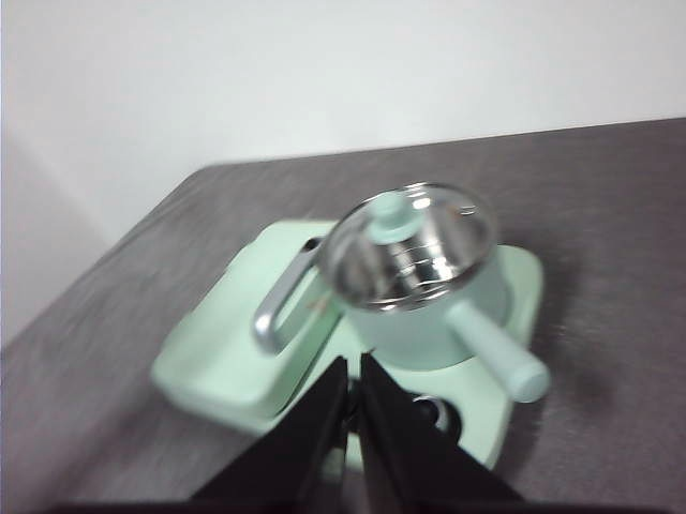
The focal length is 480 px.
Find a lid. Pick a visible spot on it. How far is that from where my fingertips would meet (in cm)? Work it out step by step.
Where the fingertips would meet: at (355, 371), depth ≈ 12.3 cm
Lid: at (408, 246), depth ≈ 41.5 cm
Ahead = object depth - fingertip depth = 41.5 - 12.3 = 29.2 cm
Right of the fingertips ≈ 4.8 cm
Down from the fingertips ≈ -3.7 cm
Distance = sqrt(ahead^2 + right^2 + down^2) = sqrt(29.2^2 + 4.8^2 + (-3.7)^2) = 29.8 cm
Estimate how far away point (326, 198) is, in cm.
81.3
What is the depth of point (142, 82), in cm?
102.5
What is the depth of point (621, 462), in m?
0.364
